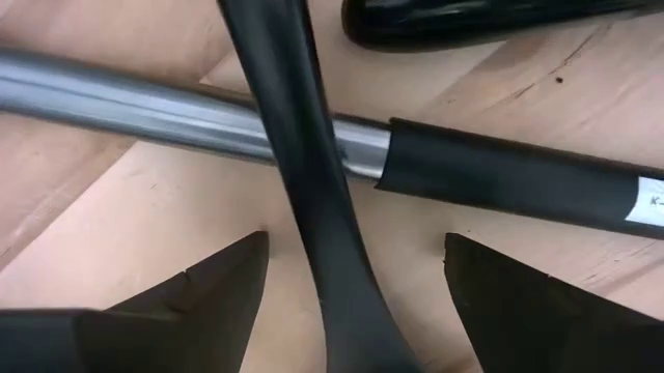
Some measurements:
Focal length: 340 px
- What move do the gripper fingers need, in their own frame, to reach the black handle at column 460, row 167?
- right by 0.022 m / up by 0.031 m / back by 0.016 m
